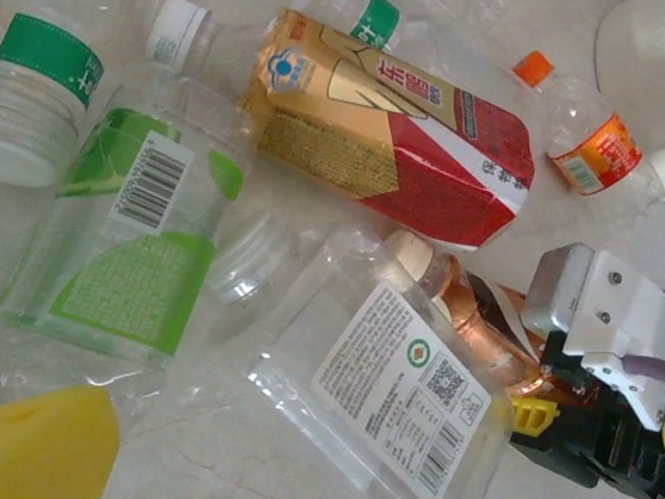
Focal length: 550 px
Prompt: If a sheet were pulled sideways across the picture so it covered the green-labelled bottle seen at (128, 233) before the copper-brown bottle seen at (466, 320), which side would it come from, right or left?
Response: left

Prompt: I want a half-size crop that excludes the copper-brown bottle seen at (466, 320). Which half do I discard, left or right?
Response: right

Prompt: If the green-labelled bottle seen at (128, 233) is going to bump into the white label seen at (394, 394) by moving sideways, it has to move which way in the picture, right or left?
Response: right

